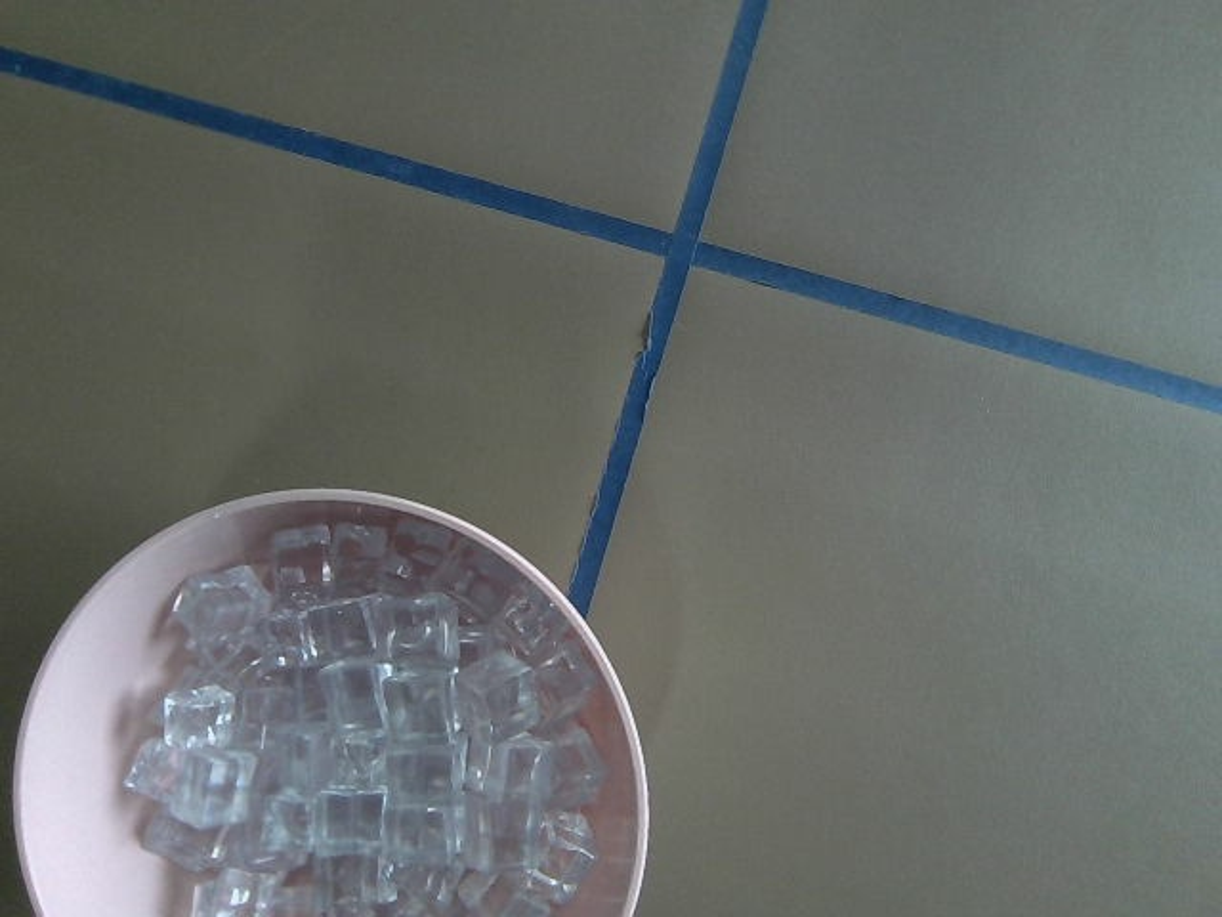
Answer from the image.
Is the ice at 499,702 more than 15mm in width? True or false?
true
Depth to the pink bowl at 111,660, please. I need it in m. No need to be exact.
The depth is 0.31m.
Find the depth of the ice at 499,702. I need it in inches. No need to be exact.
The depth is 12in.
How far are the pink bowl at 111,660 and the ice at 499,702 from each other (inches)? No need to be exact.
Estimated: 5in.
